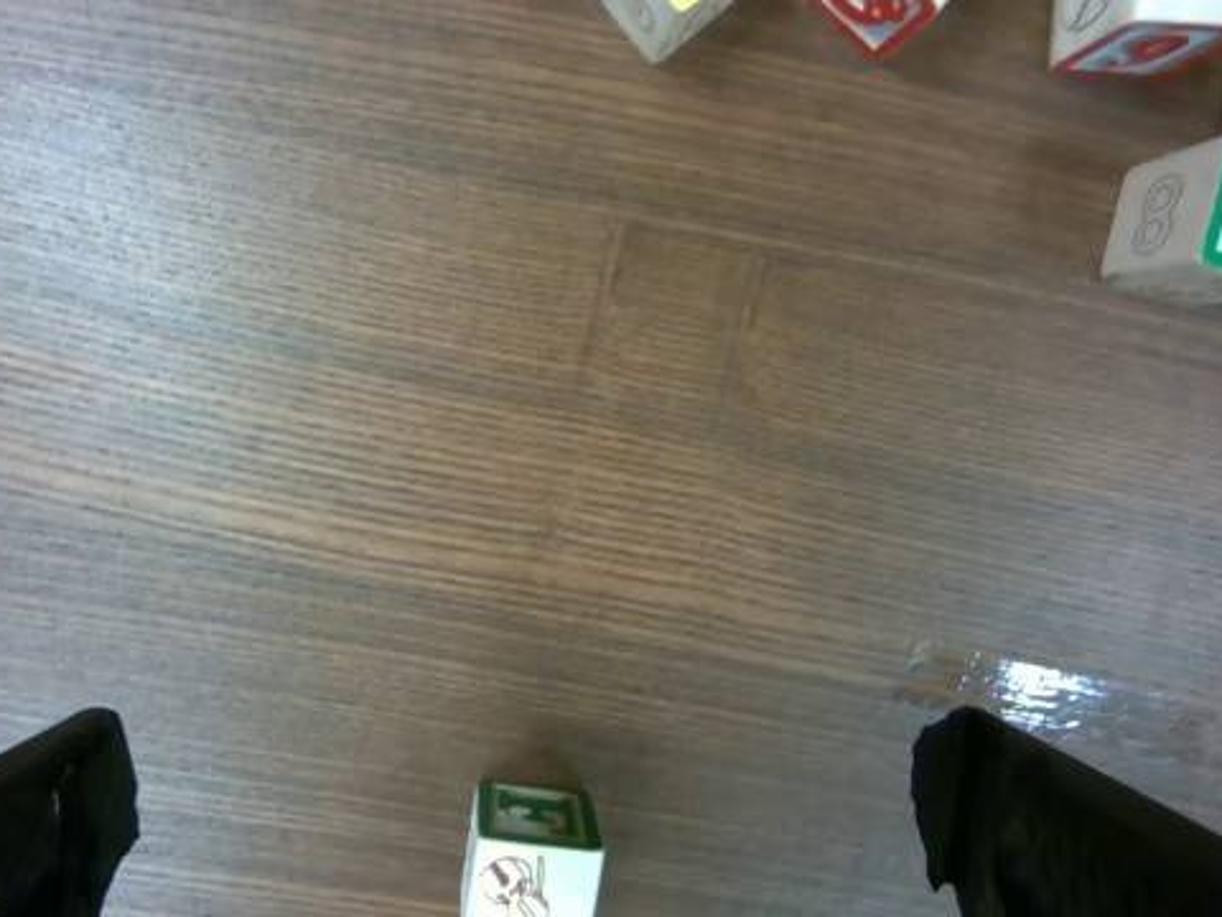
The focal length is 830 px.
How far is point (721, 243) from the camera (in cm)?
20.8
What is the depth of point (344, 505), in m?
0.208
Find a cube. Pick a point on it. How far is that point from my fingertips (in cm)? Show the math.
Where the fingertips would meet: at (532, 753), depth ≈ 9.5 cm
Cube: at (533, 862), depth ≈ 18.7 cm
Forward = object depth - fingertip depth = 18.7 - 9.5 = 9.2 cm
Right of the fingertips ≈ -0.1 cm
Down from the fingertips ≈ 5.8 cm
Total distance = √(forward² + right² + down²) = √(9.2² + (-0.1)² + 5.8²) = 10.9 cm
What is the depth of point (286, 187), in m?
0.203
